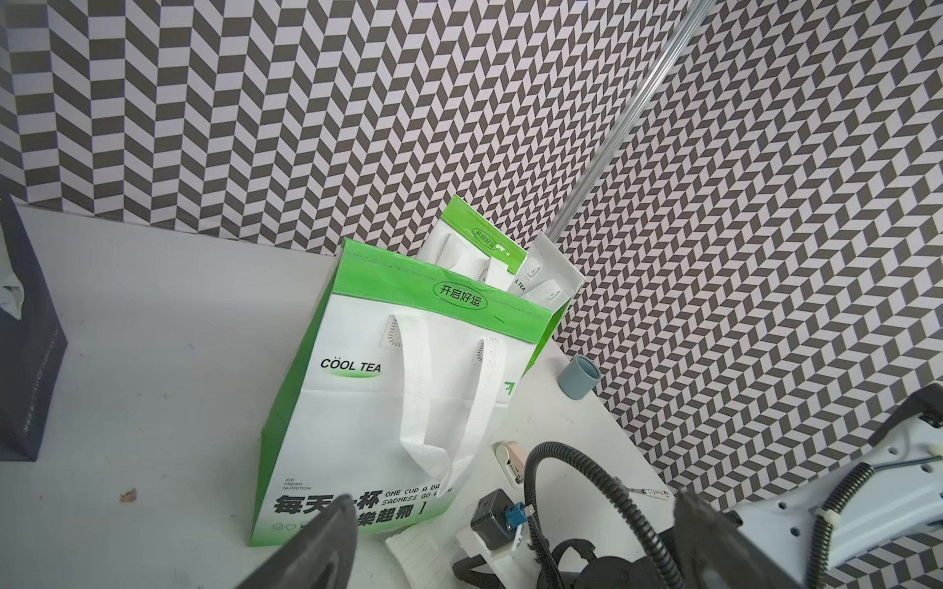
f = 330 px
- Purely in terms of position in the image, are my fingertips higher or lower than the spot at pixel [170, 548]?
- Higher.
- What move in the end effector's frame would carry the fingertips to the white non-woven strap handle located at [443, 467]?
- 50 mm left; 156 mm down; 143 mm forward.
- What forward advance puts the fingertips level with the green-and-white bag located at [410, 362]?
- About 148 mm.
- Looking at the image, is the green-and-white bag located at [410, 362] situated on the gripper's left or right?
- Left.
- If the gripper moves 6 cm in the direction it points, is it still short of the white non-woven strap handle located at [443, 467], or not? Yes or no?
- Yes.
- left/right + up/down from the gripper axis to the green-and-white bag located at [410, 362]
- 68 mm left; 56 mm down.
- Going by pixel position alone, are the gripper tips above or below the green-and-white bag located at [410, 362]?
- Below.
